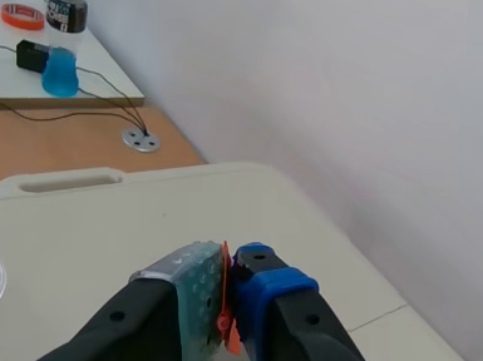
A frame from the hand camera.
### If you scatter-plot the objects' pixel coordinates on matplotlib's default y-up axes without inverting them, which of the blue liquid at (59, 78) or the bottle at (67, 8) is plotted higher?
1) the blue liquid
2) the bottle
1

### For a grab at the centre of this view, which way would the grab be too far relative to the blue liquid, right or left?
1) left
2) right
2

